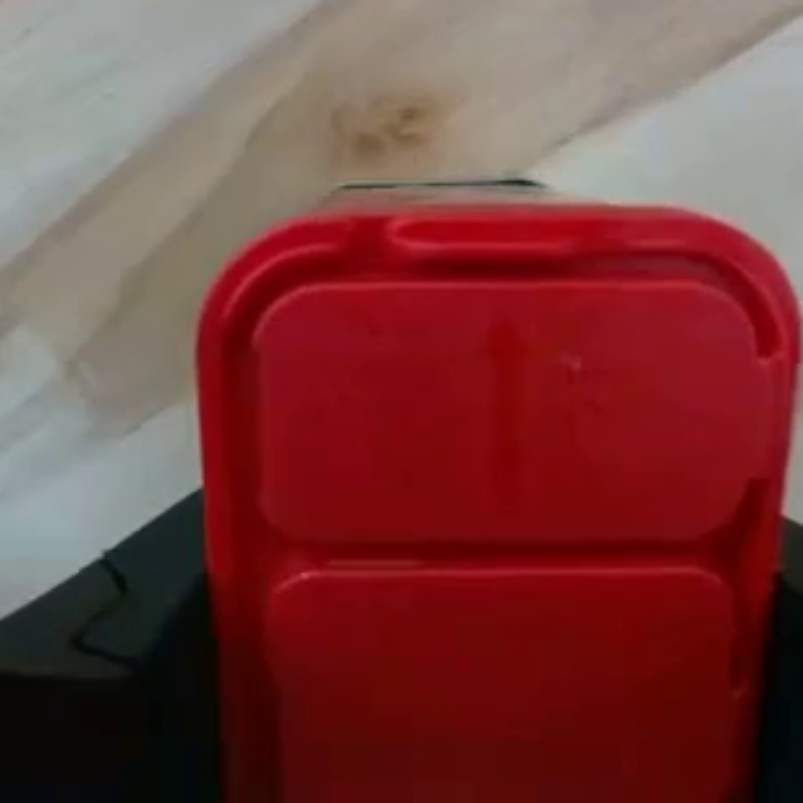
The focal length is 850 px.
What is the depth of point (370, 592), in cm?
6.9
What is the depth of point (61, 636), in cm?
6.1
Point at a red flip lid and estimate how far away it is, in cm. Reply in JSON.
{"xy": [503, 385], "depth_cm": 6.6}
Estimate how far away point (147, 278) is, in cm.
15.2
